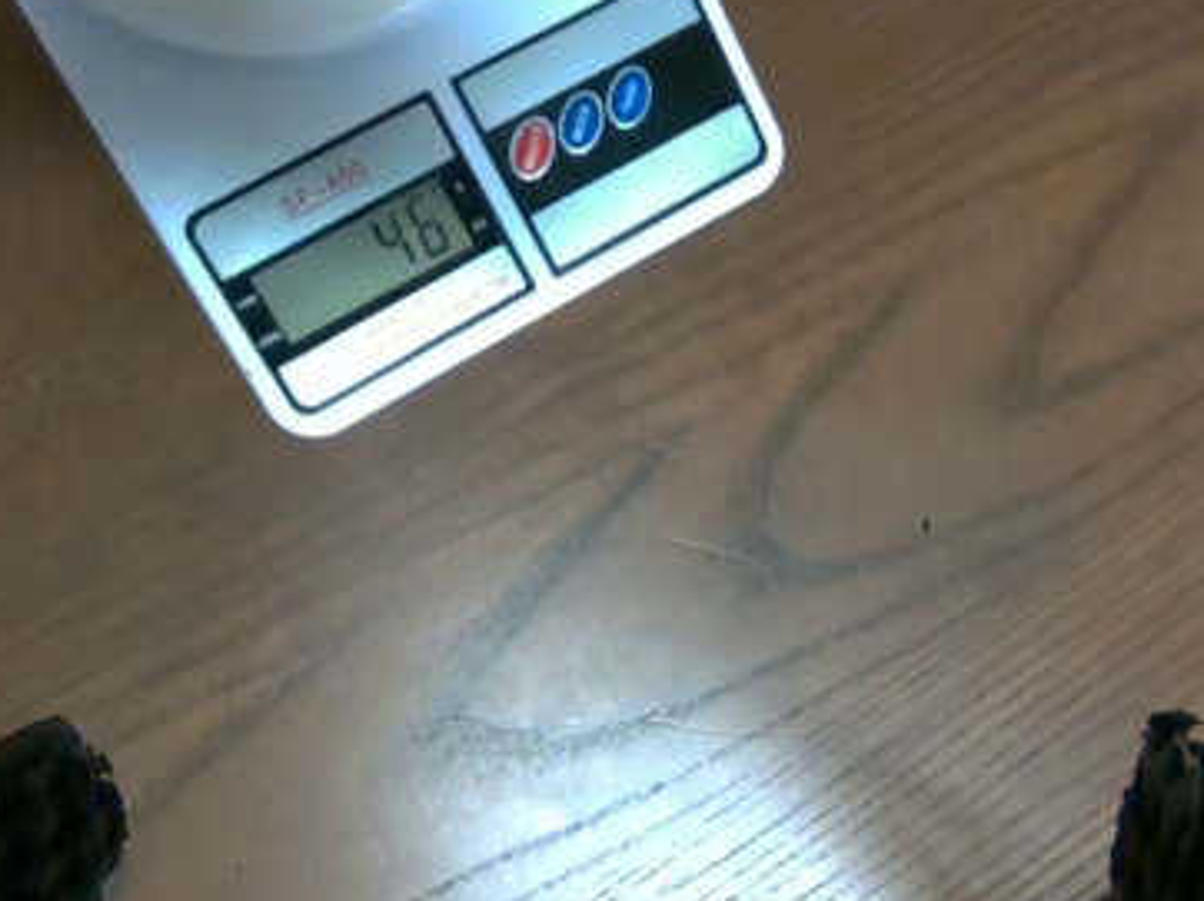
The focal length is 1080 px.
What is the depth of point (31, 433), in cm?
27.1
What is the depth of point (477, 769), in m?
0.295
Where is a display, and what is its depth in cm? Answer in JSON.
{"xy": [407, 237], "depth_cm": 27.1}
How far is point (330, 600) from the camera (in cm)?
28.6
